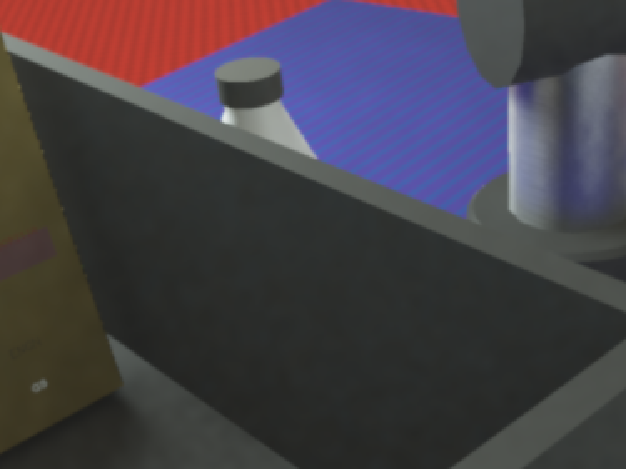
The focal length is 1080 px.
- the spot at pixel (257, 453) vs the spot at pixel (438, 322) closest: the spot at pixel (438, 322)
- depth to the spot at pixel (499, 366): 36 centimeters
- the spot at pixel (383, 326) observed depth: 41 centimeters
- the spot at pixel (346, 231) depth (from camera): 40 centimeters
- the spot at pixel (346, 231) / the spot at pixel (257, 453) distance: 17 centimeters
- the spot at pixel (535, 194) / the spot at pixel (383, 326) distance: 24 centimeters
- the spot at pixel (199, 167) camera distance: 47 centimeters
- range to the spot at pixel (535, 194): 61 centimeters
